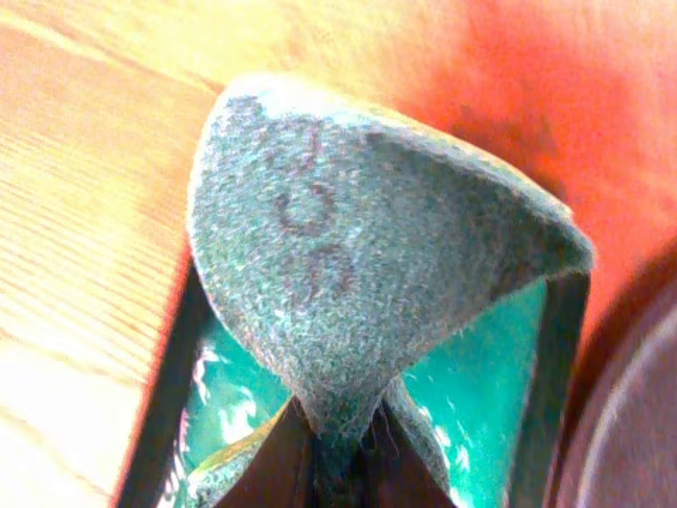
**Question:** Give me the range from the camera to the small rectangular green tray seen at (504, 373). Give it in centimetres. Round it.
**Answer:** Depth: 23 cm.

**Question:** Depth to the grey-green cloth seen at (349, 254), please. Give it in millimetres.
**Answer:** It's about 78 mm away.

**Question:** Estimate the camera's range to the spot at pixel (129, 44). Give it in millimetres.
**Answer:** About 315 mm.

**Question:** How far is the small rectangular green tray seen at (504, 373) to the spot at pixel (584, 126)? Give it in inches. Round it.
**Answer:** They're about 6 in apart.

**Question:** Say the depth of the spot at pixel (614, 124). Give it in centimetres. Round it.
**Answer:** Somewhere near 25 cm.

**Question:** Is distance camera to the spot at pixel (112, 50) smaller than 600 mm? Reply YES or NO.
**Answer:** YES

